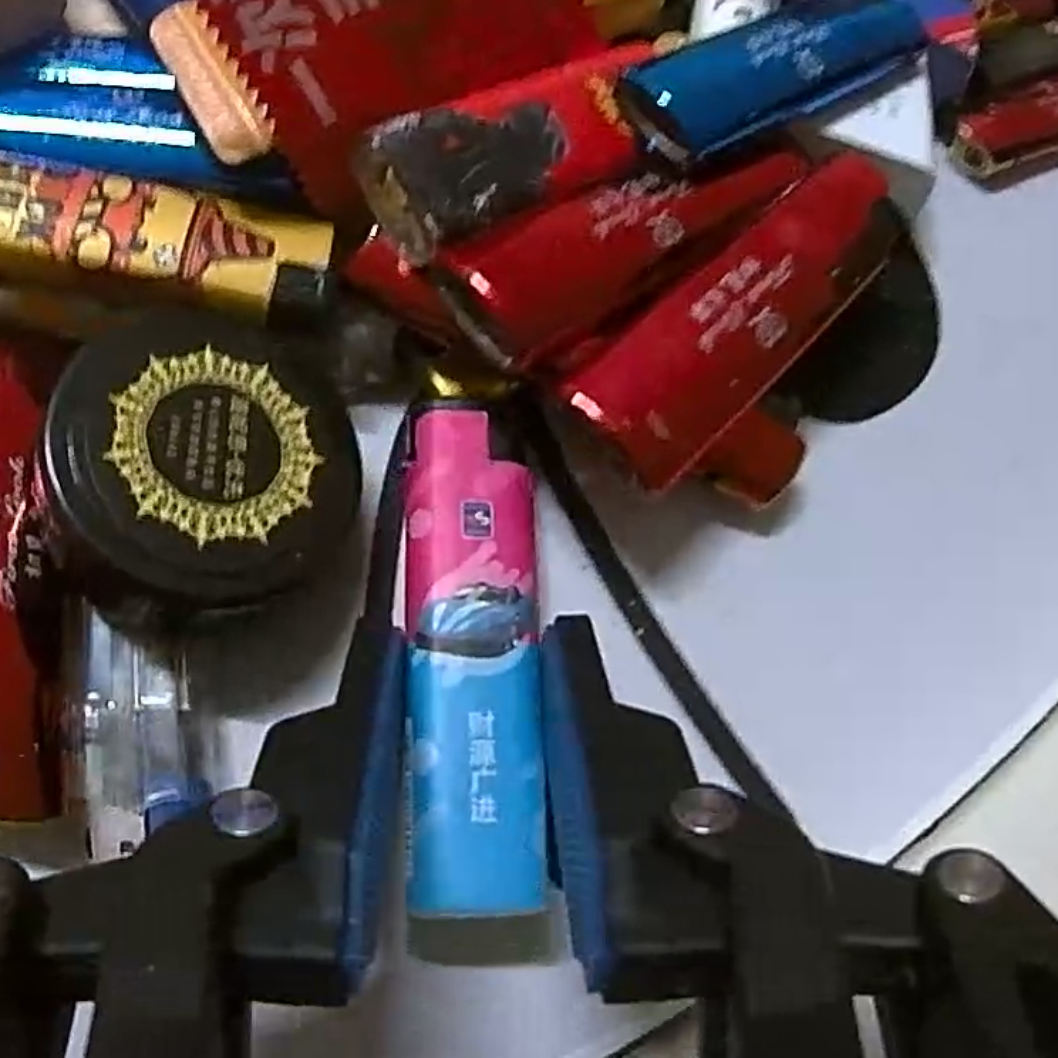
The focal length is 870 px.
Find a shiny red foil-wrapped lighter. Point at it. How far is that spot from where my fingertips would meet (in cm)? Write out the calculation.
Where the fingertips would meet: at (460, 645), depth ≈ 13.1 cm
Shiny red foil-wrapped lighter: at (667, 388), depth ≈ 12.2 cm
Forward = object depth - fingertip depth = 12.2 - 13.1 = -0.9 cm
Right of the fingertips ≈ 2.9 cm
Down from the fingertips ≈ -3.9 cm
Total distance = √(forward² + right² + down²) = √((-0.9)² + 2.9² + (-3.9)²) = 4.9 cm
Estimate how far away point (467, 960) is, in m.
0.112
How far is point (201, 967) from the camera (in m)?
0.057
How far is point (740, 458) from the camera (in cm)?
13.2
